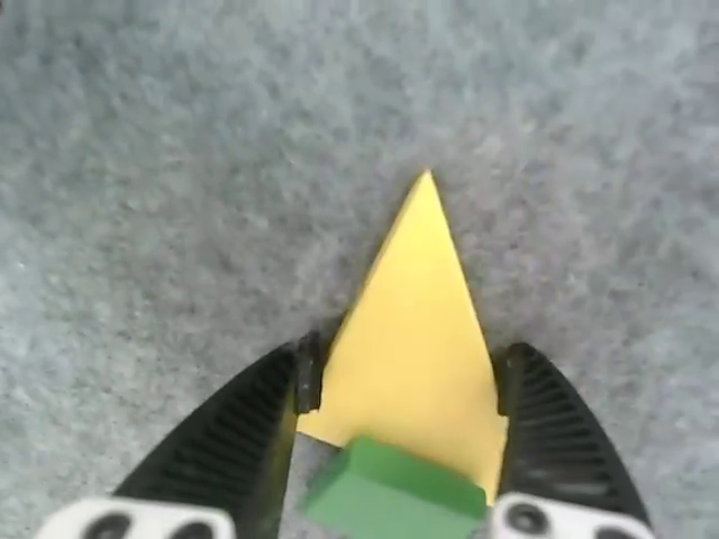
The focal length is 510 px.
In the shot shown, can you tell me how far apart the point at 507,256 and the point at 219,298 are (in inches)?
2.57

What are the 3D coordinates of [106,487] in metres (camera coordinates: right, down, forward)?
(-0.071, 0.065, 0.147)

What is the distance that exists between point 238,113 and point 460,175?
0.148ft

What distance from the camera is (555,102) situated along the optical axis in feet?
0.315

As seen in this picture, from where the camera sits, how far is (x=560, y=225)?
107 mm

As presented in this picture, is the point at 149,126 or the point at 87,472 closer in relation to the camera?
the point at 149,126

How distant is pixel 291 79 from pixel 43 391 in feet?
0.339

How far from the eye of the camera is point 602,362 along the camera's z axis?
0.398 feet

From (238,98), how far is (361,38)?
25 mm

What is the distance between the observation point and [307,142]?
101mm

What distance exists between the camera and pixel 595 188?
0.338ft

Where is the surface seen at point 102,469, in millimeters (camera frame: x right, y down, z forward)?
(-71, 58, 144)

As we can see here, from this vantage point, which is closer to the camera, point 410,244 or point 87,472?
point 410,244

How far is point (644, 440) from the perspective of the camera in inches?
5.18

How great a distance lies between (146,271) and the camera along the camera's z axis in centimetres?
11.5

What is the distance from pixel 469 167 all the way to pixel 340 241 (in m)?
0.031

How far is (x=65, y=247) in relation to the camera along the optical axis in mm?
113

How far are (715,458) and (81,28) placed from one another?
0.177 metres

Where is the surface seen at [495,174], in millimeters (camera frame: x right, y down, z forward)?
(29, -18, 103)

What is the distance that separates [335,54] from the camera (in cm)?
9.3

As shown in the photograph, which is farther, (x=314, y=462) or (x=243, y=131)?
(x=314, y=462)
